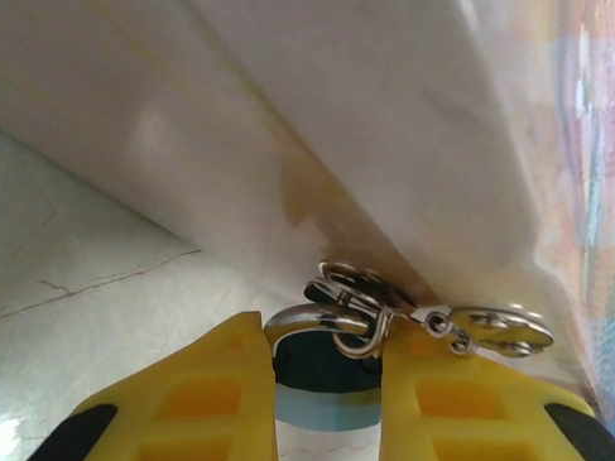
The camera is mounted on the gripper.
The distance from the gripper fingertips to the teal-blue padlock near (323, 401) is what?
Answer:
About 0.9 cm straight-line.
